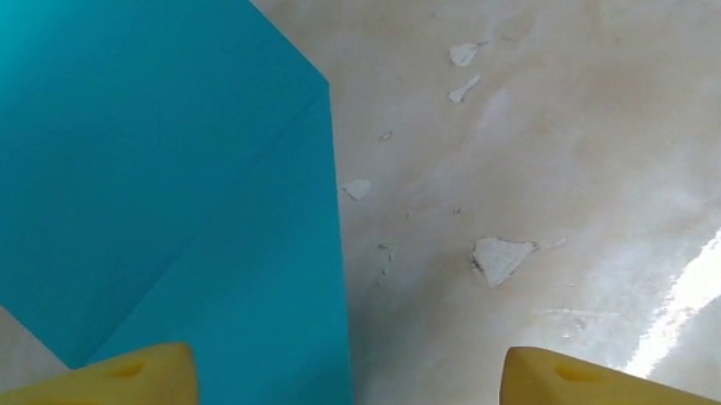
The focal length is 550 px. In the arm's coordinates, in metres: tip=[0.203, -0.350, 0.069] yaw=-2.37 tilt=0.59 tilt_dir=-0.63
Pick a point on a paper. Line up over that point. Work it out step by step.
Paper: at (118, 142)
Going straight down, the gripper lands at: (371, 325)
Offset right in the image ≈ -0.049 m
Offset up in the image ≈ 0.042 m
Image right, in the arm's axes = (cos(yaw), sin(yaw)) = (cos(-2.37), sin(-2.37)) = (-0.717, -0.697)
Image up, in the arm's axes = (-sin(yaw), cos(yaw)) = (0.697, -0.717)
Move = offset right × image right + offset up × image up = -0.049 × (-0.717, -0.697) + 0.042 × (0.697, -0.717) = (0.064, 0.004) m
Goal = tip + move = (0.203, -0.350) + (0.064, 0.004) = (0.267, -0.346) m
Distance to move = √(0.064² + 0.004²) = 0.064 m
Lined up before moving (within 0.02 m)? 0.064 ≥ 0.02, so no
